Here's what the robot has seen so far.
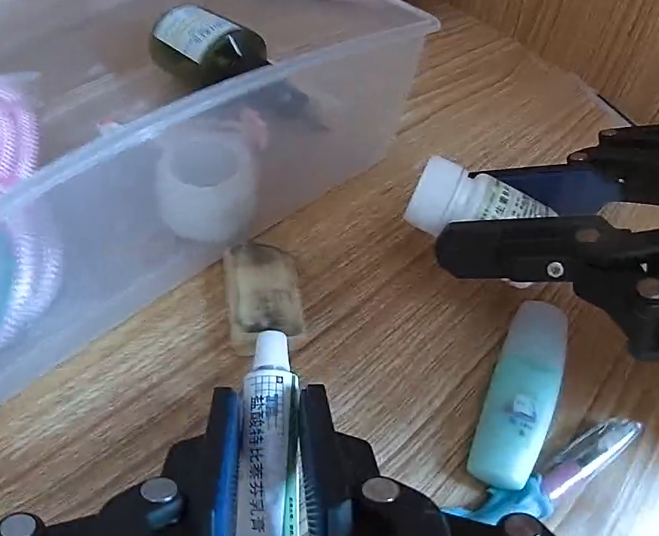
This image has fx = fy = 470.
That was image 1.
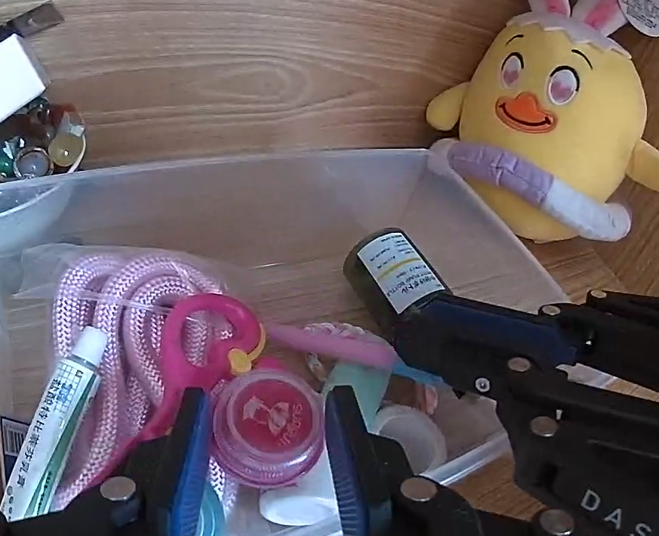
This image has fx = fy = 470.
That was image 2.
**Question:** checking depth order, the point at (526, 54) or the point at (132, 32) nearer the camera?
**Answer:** the point at (132, 32)

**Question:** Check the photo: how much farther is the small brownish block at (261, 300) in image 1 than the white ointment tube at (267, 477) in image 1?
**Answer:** roughly 5.1 centimeters

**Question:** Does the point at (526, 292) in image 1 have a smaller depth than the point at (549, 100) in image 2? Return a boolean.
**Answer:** true

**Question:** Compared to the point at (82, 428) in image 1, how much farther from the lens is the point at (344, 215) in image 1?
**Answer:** roughly 6.7 centimeters

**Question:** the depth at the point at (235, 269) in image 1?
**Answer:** roughly 15.9 centimeters

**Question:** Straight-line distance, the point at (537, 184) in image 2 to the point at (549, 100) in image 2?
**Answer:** roughly 6.4 centimeters

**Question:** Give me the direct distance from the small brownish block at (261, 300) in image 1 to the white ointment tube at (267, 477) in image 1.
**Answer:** roughly 6.4 centimeters

